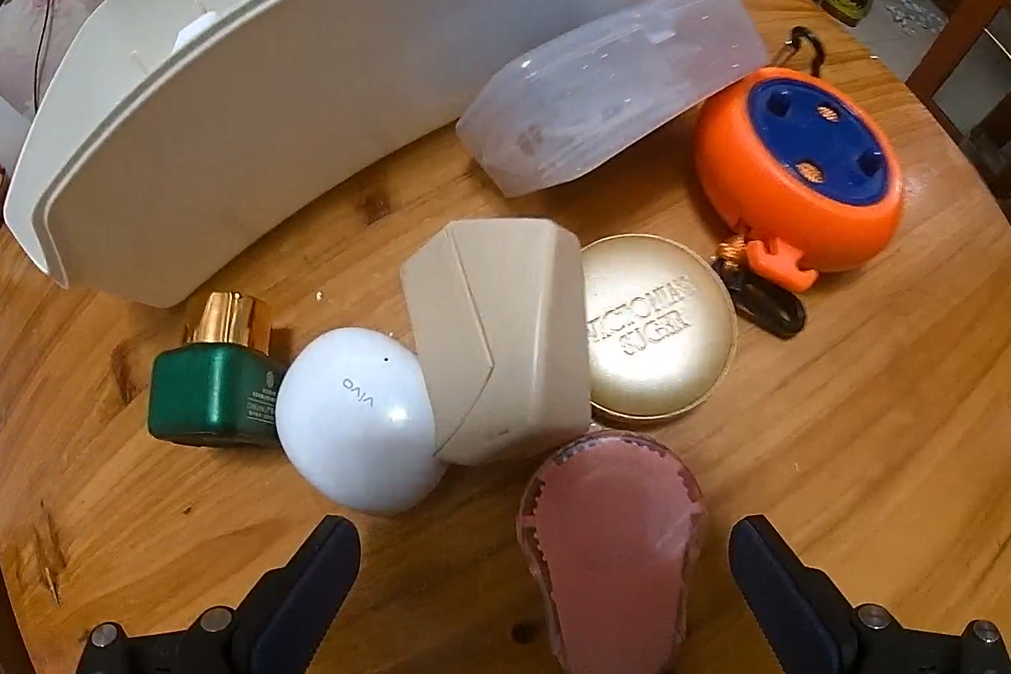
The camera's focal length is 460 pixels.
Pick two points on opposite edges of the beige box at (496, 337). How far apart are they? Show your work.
True size ≈ 4.1 cm
Edges: (417, 351), (585, 322)
Size in the image = √((585 - 417)² + (351 - 322)²) = 170 px
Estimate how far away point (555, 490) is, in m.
0.110
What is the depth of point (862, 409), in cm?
12.6
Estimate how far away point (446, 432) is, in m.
0.104
